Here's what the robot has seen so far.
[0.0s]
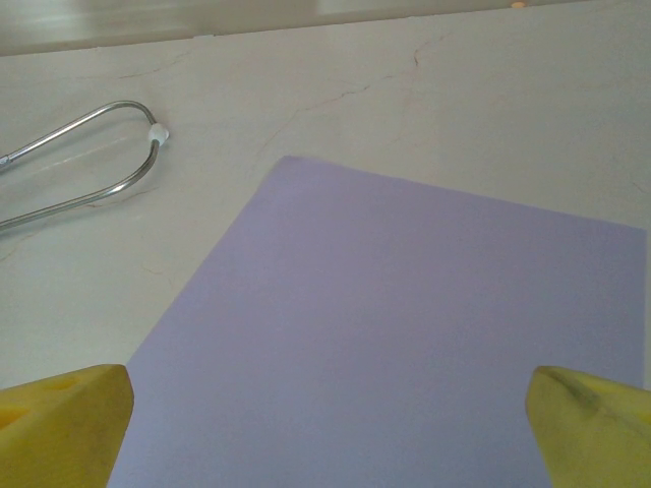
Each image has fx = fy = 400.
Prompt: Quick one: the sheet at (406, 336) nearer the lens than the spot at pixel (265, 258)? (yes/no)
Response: Yes.

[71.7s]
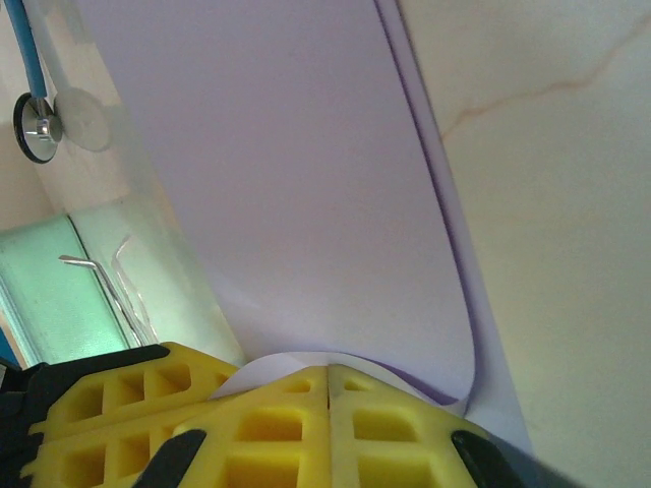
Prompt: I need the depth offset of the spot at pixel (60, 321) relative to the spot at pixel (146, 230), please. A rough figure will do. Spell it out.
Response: Twenty-three centimetres.

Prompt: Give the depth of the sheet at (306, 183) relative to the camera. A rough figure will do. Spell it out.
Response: Eight centimetres.

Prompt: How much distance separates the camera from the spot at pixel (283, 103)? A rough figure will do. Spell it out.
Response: Seven centimetres.

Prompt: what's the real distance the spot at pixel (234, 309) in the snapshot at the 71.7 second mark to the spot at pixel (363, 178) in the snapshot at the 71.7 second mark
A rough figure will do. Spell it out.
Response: Eight centimetres.

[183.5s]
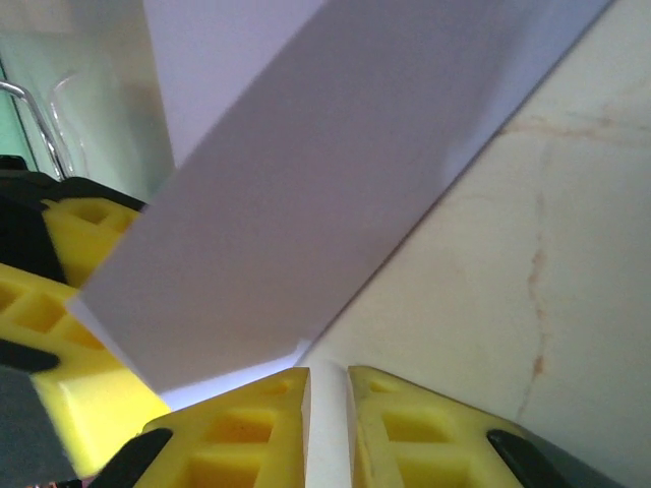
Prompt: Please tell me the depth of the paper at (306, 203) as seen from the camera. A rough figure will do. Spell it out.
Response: Seven centimetres.

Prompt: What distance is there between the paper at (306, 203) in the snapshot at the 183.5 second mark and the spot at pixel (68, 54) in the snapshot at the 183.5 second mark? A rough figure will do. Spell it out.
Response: Twenty centimetres.

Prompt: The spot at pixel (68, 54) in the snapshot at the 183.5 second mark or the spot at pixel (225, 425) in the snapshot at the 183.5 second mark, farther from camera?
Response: The spot at pixel (68, 54) in the snapshot at the 183.5 second mark.

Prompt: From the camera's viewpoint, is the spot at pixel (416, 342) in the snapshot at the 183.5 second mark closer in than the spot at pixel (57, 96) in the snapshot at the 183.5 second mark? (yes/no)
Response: Yes.

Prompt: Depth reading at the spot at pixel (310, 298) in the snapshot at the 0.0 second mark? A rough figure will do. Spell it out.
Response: Nineteen centimetres.

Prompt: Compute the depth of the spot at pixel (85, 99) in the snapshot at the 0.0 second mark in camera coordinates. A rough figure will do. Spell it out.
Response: Thirty-five centimetres.

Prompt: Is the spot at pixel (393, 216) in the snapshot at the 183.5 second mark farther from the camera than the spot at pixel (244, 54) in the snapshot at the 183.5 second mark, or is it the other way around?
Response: The spot at pixel (244, 54) in the snapshot at the 183.5 second mark.

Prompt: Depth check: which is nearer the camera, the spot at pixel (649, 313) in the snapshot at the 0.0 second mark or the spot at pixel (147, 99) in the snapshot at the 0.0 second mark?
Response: The spot at pixel (649, 313) in the snapshot at the 0.0 second mark.

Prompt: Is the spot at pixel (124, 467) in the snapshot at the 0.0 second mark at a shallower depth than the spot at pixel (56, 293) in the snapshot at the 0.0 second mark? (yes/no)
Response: Yes.

